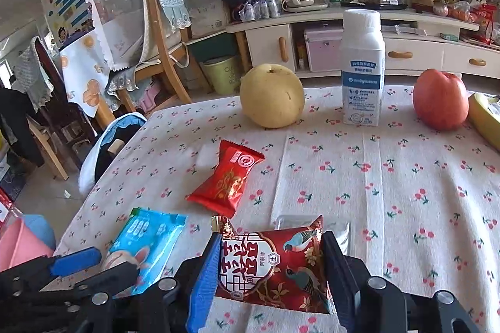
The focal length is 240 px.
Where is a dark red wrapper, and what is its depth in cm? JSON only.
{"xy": [220, 193], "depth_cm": 22.2}
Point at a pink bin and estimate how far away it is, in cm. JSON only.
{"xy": [322, 41], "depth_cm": 105.8}
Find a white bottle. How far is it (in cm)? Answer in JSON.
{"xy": [363, 56], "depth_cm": 21.1}
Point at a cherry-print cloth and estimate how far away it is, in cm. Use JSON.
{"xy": [438, 211], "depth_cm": 17.2}
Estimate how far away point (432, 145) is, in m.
0.226
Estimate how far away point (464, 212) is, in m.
0.162
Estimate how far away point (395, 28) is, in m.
0.984
